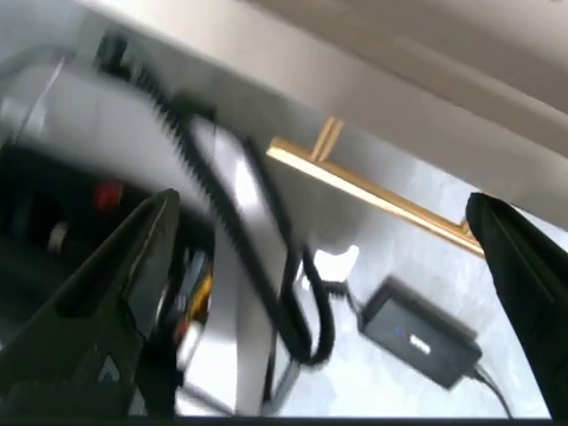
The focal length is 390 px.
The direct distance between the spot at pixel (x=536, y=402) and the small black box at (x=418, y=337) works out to 29.8 cm.
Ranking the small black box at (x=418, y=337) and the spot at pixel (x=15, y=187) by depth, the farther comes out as the small black box at (x=418, y=337).
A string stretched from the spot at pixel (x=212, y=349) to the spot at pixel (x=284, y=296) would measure 11.0 cm.
